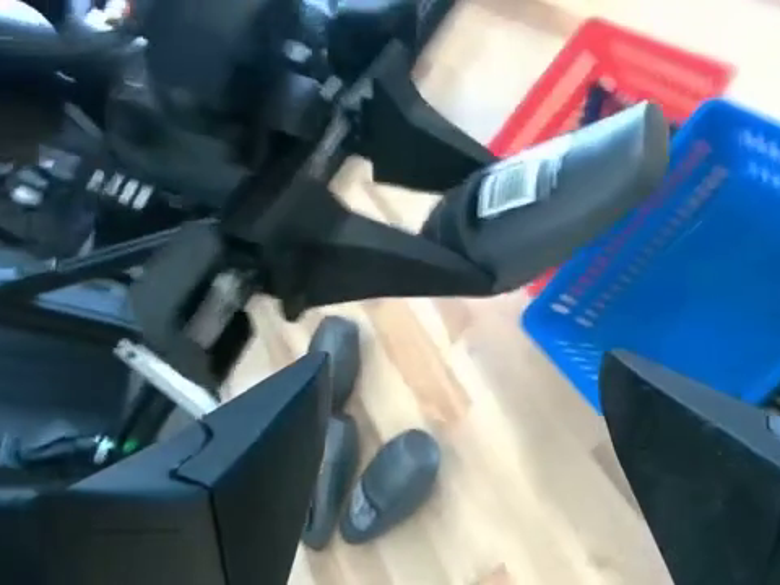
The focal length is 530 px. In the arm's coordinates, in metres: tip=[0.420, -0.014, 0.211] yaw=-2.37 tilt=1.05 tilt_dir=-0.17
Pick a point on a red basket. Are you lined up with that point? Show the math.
Red basket: pixel (615, 57)
Going straight down, the gripper lands at: (776, 463)
Gap right in the picture: about -0.022 m
Gap up in the picture: about 0.244 m
Picture right, in the arm's axes = (cos(yaw), sin(yaw)) = (cos(-2.37), sin(-2.37)) = (-0.717, -0.697)
Picture up, in the arm's axes = (-sin(yaw), cos(yaw)) = (0.697, -0.717)
Move = gap right * picture right + gap up * picture up = -0.022 * (-0.717, -0.697) + 0.244 * (0.697, -0.717) = (0.186, -0.160) m
Goal = tip + move = (0.420, -0.014) + (0.186, -0.160) = (0.606, -0.174) m
Length of the move = sqrt(0.186^2 + (-0.160)^2) = 0.245 m
Lined up (within 0.02 m)? 0.245 >= 0.02, so no
